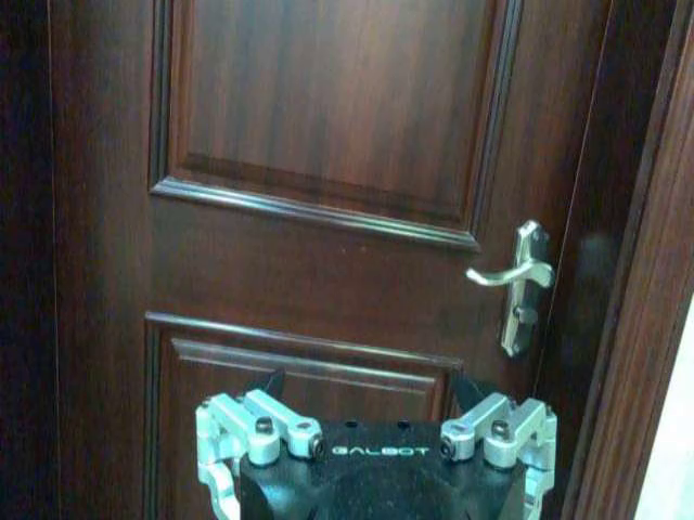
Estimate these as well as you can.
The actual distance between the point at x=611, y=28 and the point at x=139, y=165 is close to 63.1 cm.
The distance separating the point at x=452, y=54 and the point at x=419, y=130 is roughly 8.3 cm.
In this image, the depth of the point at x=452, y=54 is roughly 46.5 cm.
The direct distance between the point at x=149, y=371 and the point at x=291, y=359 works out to 20.8 cm.
